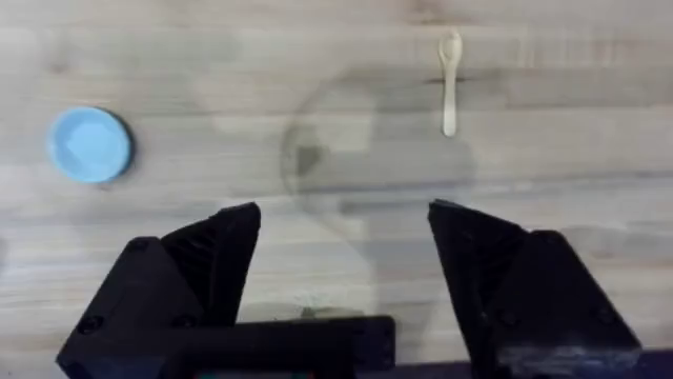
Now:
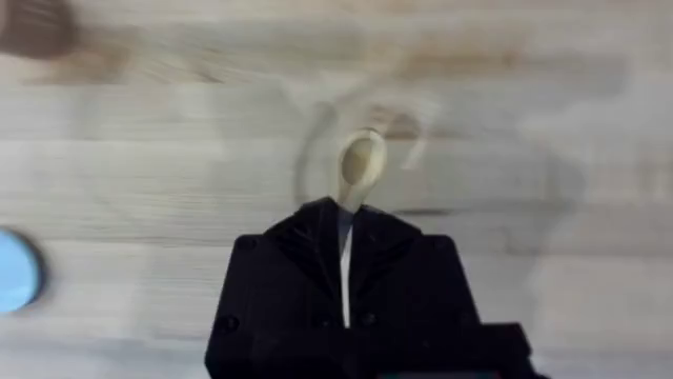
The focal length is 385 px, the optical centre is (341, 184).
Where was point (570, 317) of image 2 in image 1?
[550, 156]
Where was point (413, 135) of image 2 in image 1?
[440, 21]
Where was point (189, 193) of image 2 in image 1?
[266, 71]
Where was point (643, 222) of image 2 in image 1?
[596, 83]
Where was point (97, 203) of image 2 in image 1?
[184, 83]
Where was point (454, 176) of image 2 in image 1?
[471, 51]
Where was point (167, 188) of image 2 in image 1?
[247, 67]
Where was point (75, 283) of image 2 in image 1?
[162, 155]
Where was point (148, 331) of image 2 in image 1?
[229, 192]
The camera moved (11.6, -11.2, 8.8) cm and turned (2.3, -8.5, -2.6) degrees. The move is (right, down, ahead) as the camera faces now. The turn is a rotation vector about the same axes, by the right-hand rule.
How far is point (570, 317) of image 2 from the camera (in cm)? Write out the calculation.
Match in image 1: (550, 156)
Lens distortion: small
With the camera's turn undone = (550, 156) rotated by (-2.3, 8.5, 2.6) degrees = (631, 181)
Shift in y = 181 − 317 = -136 px
Pixels from centre = 181 − 184 = -3 px
Depth = (focal length × move down − pixels from centre × move ahead) / shift = (385 × (-11.2) − (-3) × 8.8) / (-136) = (-4312 − (-26.4)) / (-136) = -4285.6 / (-136) = 31.5 cm
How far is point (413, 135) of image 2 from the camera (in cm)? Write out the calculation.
Match in image 1: (440, 21)
Lens distortion: small
With the camera's turn undone = (440, 21) rotated by (-2.3, 8.5, 2.6) degrees = (509, 37)
Shift in y = 37 − 135 = -98 px
Pixels from centre = 37 − 184 = -147 px
Depth = (focal length × move down − pixels from centre × move ahead) / shift = (385 × (-11.2) − (-147) × 8.8) / (-98) = (-4312 − (-1293.6)) / (-98) = -3018.4 / (-98) = 30.8 cm
